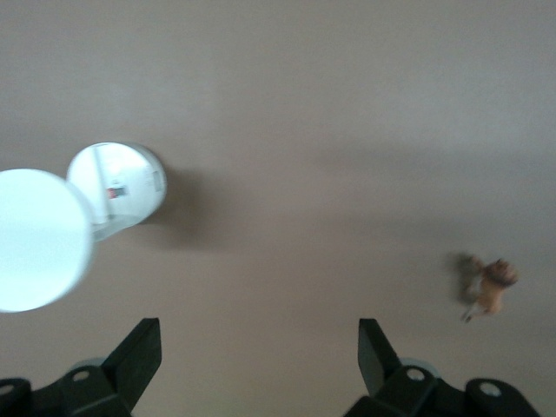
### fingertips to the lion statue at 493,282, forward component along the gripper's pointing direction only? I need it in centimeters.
31.1 centimeters

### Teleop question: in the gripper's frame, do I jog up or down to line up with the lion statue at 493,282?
down

